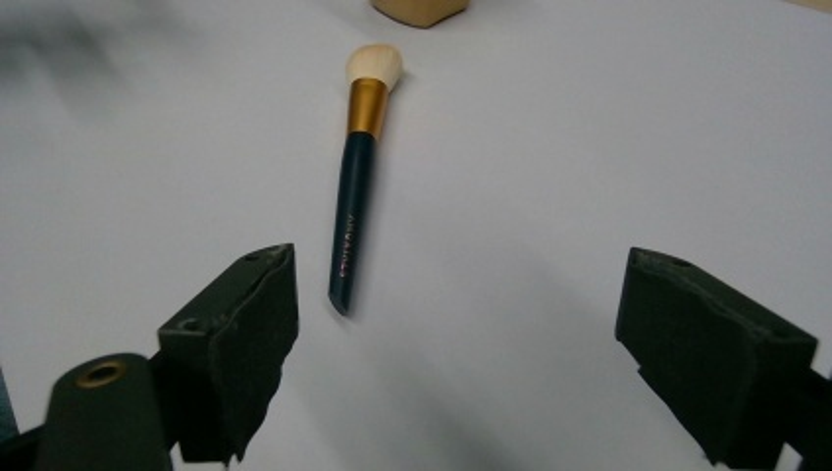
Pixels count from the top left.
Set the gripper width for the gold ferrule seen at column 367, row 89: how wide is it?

roughly 20 mm

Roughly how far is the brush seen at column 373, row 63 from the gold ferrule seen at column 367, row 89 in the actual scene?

Just about 21 mm.

